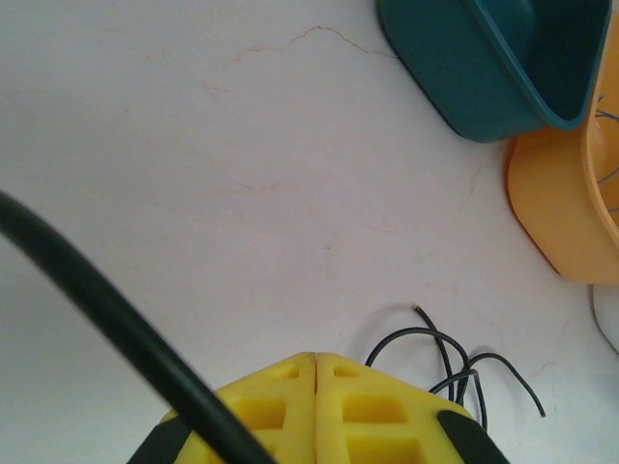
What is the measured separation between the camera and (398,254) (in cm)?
22.7

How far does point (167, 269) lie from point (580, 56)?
0.34m

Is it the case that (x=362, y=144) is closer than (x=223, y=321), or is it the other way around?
(x=223, y=321)

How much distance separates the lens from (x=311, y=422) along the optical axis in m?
0.06

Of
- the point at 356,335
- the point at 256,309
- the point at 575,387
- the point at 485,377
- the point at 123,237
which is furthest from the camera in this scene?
the point at 575,387

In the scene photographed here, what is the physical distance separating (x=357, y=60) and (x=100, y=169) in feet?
0.53

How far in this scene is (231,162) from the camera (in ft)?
0.57

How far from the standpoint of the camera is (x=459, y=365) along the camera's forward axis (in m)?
0.24

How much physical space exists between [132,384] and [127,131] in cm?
9.7

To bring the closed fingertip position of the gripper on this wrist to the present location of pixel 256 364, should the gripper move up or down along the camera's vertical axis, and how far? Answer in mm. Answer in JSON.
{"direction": "down", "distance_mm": 24}

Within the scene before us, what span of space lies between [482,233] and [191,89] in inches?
8.70

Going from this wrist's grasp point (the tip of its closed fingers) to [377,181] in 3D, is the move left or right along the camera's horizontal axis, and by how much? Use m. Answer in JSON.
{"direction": "right", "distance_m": 0.039}

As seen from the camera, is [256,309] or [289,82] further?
[289,82]

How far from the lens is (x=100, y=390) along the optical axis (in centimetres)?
13.3

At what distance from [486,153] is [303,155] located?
0.583 feet

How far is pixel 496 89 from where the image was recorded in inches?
8.87

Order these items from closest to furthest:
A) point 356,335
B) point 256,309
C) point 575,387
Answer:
point 256,309, point 356,335, point 575,387

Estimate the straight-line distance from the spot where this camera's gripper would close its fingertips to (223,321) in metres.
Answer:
0.08

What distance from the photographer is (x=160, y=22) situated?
0.17 m

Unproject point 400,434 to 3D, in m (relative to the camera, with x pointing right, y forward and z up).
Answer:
(0.014, 0.059, -0.031)

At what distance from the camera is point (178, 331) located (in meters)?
0.15

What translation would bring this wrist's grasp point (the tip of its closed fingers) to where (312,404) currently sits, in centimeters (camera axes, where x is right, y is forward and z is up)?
(-0.1, -2.7, 0.4)

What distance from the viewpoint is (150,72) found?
0.525 ft

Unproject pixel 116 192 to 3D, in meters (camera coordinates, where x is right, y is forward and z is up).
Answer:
(-0.075, 0.146, 0.015)

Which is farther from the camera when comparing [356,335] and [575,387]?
[575,387]

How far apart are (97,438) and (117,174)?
9.5 centimetres

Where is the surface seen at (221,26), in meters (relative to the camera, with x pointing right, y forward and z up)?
(-0.043, 0.183, 0.099)
